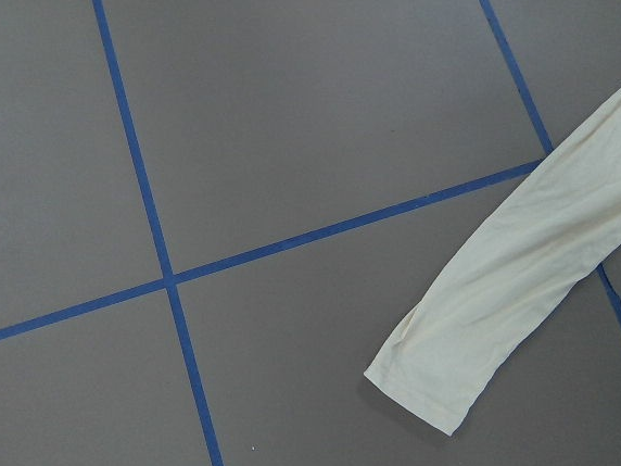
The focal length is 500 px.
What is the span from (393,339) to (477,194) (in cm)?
16.6

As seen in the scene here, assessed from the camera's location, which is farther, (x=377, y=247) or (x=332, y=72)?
(x=332, y=72)

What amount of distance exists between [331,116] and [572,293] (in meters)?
0.29

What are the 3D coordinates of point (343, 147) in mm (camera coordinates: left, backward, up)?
(-34, -515, 87)

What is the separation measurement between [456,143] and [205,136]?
0.26 m

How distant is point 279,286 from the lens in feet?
1.59

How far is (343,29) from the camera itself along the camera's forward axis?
54.4cm

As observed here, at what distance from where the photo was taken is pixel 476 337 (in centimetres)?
46.8

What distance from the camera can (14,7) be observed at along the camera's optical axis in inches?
21.90

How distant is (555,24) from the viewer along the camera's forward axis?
0.54 meters

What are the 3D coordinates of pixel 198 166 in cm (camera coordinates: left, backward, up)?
(11.4, -51.3, 6.7)

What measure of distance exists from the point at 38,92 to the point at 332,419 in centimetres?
45.0

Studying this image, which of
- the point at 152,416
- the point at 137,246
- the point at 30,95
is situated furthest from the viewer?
the point at 30,95

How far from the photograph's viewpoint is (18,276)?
490 millimetres

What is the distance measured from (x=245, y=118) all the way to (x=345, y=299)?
0.692 ft

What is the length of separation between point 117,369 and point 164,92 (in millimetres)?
284

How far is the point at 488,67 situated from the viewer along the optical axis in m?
0.53

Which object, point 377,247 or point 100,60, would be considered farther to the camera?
point 100,60

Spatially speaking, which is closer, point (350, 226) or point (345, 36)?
point (350, 226)

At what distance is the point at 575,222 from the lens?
489 millimetres

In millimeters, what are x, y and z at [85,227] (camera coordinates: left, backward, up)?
(224, -501, 5)

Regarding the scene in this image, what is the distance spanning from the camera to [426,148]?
514 millimetres

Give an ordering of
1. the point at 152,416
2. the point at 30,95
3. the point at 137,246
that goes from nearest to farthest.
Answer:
the point at 152,416, the point at 137,246, the point at 30,95
